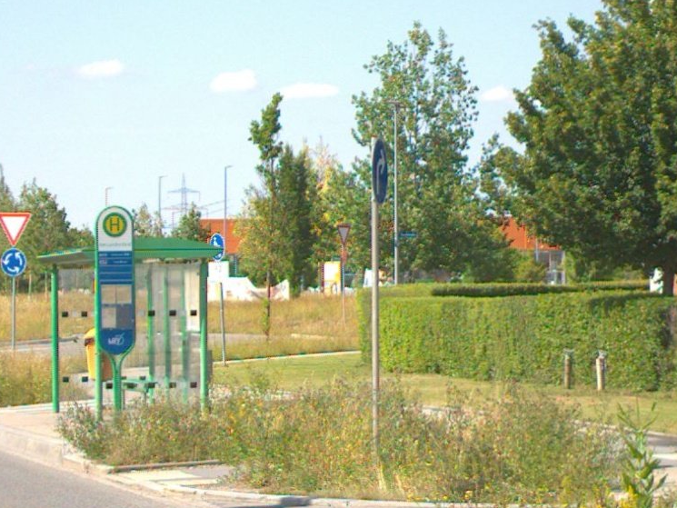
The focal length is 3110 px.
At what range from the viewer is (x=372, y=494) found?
2643 centimetres

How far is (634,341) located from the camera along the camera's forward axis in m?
46.0

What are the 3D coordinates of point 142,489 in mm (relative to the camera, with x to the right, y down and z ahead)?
(-1841, 2192, 29166)

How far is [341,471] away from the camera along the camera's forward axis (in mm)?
27295

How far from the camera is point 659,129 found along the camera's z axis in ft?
144

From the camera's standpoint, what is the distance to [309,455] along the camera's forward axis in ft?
91.2

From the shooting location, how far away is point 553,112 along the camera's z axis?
45.4 m

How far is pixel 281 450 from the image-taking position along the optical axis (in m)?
28.2

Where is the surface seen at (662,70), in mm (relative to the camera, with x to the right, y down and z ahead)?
(4650, -2613, 44743)

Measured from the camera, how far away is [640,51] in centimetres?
4453

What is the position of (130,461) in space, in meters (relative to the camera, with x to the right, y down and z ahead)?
(-2.19, 2.17, 32.76)

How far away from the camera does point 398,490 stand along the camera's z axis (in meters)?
26.4
